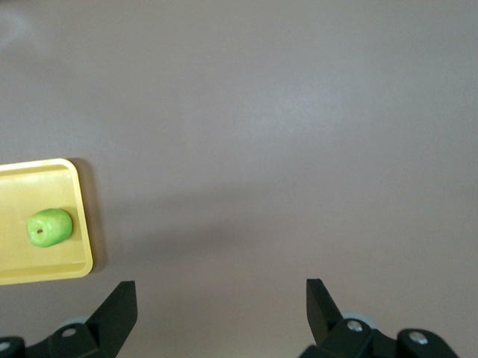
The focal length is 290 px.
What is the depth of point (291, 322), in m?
0.655
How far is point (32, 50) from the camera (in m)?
0.606
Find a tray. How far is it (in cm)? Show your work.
Position in the image: (33, 186)
Edges: (35, 161), (47, 280)
Span in the image = √((47 - 35)² + (280 - 161)²) = 120 px
True span ≈ 26.4 cm
Depth = focal length · true span / span in the image = 290 · 26.4 / 120 = 63.8 cm
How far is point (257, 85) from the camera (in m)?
0.595
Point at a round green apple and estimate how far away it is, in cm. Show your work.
Position in the image: (48, 227)
Edges: (44, 210), (55, 244)
Span in the image = √((55 - 44)² + (244 - 210)²) = 36 px
True span ≈ 7.4 cm
Depth = focal length · true span / span in the image = 290 · 7.4 / 36 = 59.6 cm
